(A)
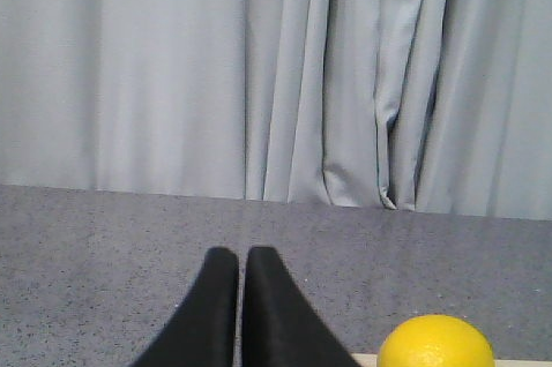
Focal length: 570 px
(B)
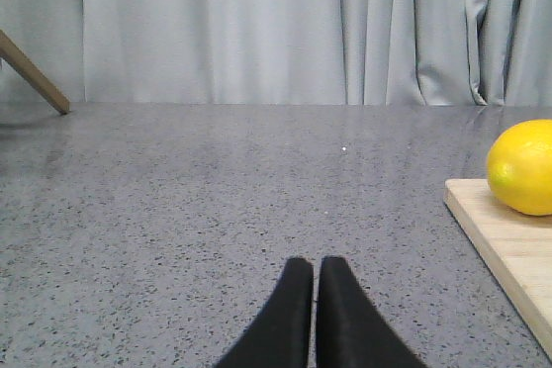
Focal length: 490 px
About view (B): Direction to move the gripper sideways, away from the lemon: left.
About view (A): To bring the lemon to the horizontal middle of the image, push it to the left.
